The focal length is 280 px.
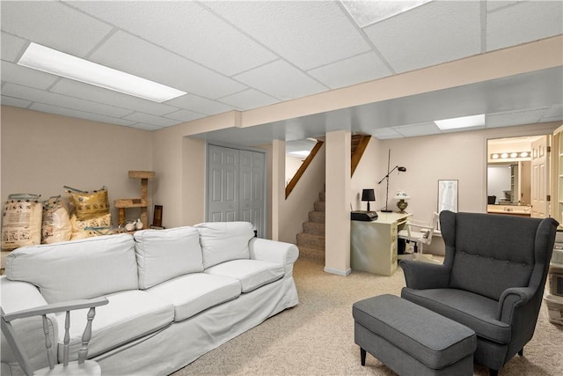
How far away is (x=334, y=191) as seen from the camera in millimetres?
4117

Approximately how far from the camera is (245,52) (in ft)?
7.13

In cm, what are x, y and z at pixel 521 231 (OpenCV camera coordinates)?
(180, 32, 209)

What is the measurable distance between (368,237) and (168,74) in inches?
133

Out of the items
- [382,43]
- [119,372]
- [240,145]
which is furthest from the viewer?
[240,145]

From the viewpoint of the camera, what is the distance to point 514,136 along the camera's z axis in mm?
4594

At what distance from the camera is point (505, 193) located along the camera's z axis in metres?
6.27

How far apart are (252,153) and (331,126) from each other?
8.00 ft

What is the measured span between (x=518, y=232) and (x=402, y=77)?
5.23ft

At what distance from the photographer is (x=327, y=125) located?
376 cm

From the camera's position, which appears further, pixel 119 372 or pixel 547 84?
pixel 547 84

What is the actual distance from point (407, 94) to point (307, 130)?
5.70ft

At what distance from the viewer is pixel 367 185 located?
5.60 meters

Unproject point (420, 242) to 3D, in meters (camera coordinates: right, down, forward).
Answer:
(2.20, 0.87, 4.42)

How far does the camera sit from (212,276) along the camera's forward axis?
98.5 inches

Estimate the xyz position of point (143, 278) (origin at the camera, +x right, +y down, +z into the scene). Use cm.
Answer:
(-112, 74, 227)

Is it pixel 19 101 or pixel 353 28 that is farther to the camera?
pixel 19 101

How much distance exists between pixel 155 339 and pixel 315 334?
1.30 m

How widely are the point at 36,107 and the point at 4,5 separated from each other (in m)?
2.48

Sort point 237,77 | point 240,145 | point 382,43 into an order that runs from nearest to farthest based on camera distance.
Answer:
point 382,43, point 237,77, point 240,145

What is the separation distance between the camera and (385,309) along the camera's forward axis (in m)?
1.89

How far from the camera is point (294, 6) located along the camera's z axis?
5.34ft

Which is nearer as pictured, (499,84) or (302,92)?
(499,84)
